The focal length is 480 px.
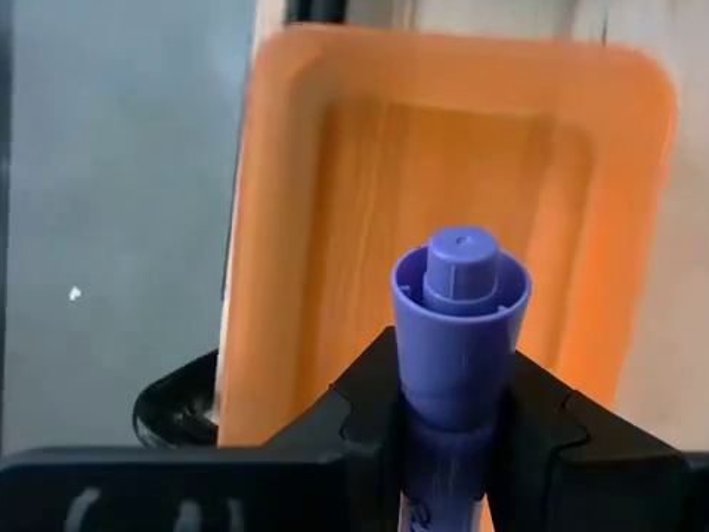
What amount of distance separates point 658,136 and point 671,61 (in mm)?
31

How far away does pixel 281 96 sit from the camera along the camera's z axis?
0.178 metres

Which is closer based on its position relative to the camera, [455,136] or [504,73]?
[504,73]

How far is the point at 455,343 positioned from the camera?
0.060 m

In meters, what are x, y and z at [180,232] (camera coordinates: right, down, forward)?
(-0.441, -0.085, 1.273)

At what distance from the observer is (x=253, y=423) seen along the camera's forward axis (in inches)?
7.69

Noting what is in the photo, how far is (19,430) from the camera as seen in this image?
154.3 centimetres

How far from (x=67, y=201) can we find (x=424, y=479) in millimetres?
1538

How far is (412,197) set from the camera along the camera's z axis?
216 millimetres

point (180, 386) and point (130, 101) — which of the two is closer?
point (180, 386)

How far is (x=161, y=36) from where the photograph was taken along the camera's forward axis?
1.226m

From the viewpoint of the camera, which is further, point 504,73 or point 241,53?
point 241,53

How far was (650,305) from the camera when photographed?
0.186 m

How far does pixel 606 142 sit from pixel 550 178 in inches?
1.01

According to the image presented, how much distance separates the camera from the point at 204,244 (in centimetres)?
125.5

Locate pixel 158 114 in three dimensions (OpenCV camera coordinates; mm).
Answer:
(-489, -381, 1255)

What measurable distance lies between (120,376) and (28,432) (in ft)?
1.357

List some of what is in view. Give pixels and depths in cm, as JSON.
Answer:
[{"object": "purple marker", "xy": [460, 311], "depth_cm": 6.0}]
